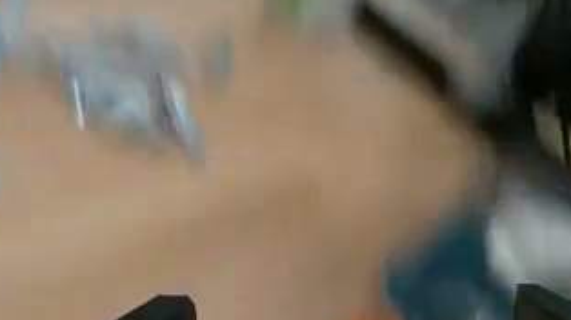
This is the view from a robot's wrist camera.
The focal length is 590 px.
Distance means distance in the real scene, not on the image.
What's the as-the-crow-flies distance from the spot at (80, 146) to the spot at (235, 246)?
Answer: It comes to 14.1 cm.
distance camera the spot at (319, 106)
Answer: 64.9 cm.
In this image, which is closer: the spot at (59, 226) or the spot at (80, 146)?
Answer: That's the spot at (59, 226).
